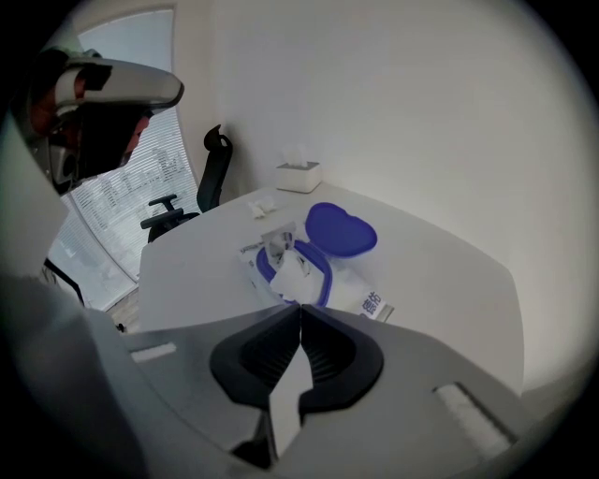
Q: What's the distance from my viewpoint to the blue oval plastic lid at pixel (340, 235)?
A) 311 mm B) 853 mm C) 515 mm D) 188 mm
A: D
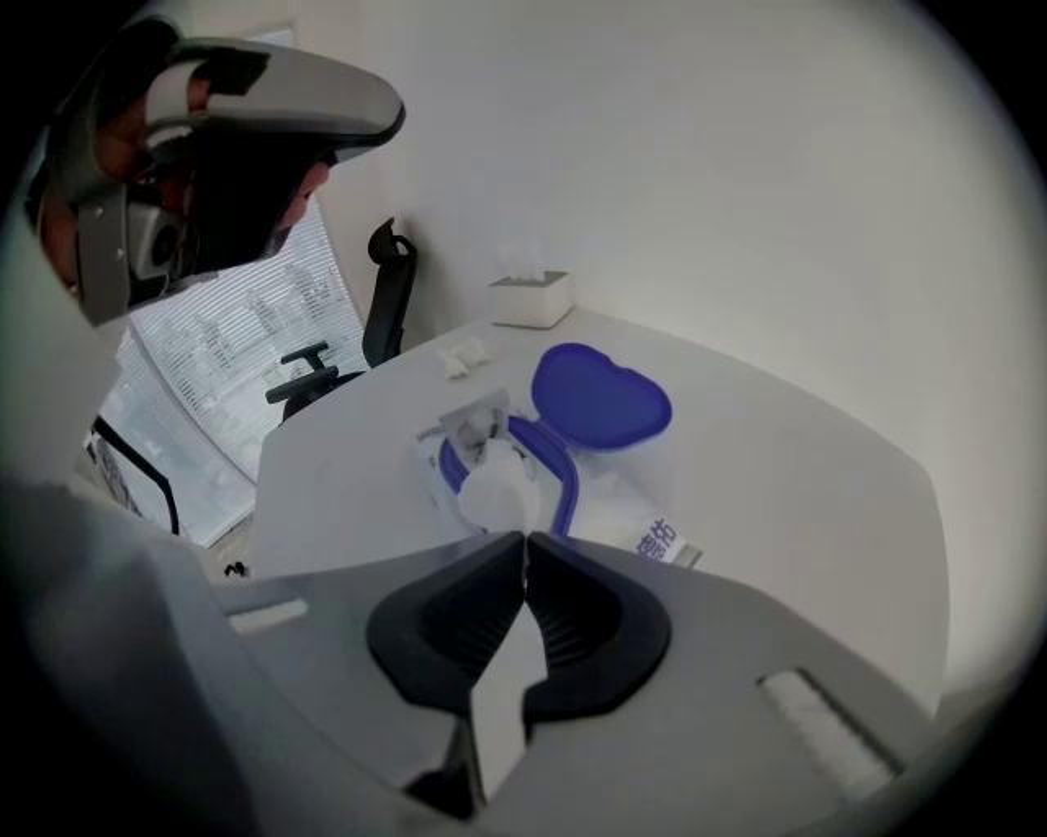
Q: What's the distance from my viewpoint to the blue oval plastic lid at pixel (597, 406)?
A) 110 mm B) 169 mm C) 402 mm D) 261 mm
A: B
